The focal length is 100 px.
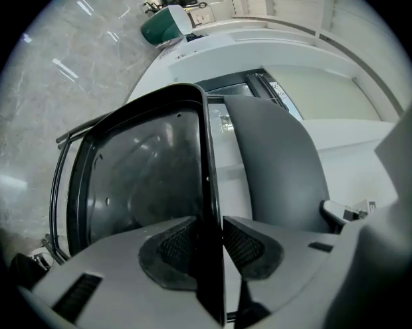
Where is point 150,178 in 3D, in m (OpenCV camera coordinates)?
(-0.085, 0.022, 0.141)

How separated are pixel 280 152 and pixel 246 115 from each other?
0.313 ft

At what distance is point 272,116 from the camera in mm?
176

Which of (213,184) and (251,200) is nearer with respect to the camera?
(213,184)

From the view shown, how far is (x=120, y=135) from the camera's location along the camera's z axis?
0.565 feet

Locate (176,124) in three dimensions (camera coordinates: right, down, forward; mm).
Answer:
(-48, -66, 153)

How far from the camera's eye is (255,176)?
0.155m

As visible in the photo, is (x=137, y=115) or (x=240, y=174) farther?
(x=240, y=174)

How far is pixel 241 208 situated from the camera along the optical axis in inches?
9.04

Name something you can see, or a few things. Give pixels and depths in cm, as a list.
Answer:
- curved backrest (273,162): 15.1 cm
- seat (141,176): 14.4 cm

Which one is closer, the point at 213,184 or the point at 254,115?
the point at 213,184

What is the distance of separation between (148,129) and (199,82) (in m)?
0.891

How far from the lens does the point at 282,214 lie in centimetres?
12.6

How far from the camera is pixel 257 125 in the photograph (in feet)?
0.568

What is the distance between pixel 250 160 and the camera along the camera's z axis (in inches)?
6.40

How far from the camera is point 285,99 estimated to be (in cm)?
46.7

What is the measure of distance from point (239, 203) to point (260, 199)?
0.102 metres

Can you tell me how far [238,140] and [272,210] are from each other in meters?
0.133
